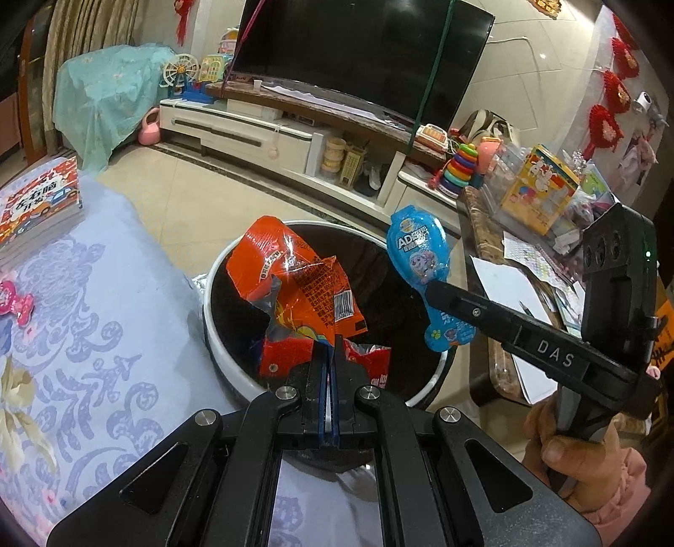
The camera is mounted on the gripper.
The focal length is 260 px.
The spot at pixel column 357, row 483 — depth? 145 mm
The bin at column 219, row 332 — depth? 157 mm
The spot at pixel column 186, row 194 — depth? 1083 mm
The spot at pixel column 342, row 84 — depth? 961 mm
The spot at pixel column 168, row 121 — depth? 1219 mm
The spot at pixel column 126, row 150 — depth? 1236 mm
